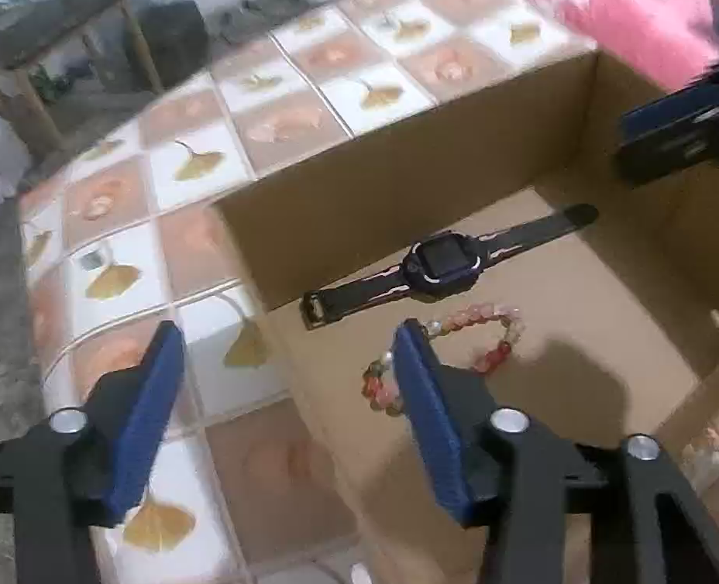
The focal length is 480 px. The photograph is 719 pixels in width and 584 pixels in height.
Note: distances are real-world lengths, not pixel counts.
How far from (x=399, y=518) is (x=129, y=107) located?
1413 millimetres

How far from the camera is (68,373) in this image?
0.309m

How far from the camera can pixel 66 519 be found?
5.2 centimetres

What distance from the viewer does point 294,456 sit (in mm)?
274

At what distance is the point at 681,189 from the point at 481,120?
161 millimetres

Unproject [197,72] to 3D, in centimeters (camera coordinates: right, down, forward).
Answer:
(-49.3, -67.5, 129.6)

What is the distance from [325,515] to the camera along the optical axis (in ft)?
0.835

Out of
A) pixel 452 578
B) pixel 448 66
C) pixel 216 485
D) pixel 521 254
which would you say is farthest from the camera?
pixel 448 66

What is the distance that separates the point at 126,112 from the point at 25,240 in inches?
40.49

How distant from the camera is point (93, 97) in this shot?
132.5 centimetres

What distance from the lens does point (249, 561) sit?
0.239m

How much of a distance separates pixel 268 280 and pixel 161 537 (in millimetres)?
181

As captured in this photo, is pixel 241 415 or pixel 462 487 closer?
pixel 462 487

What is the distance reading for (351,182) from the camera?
27.7 cm

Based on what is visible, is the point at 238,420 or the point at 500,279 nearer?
the point at 238,420

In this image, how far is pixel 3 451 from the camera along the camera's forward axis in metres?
0.064

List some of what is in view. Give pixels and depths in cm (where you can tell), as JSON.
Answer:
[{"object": "cardboard box", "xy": [411, 155], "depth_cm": 28.3}, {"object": "bead bracelet", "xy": [442, 348]}, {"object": "watch", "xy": [442, 259], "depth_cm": 31.7}]

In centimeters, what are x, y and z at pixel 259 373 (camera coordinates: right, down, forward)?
(-6.4, 5.5, 30.5)
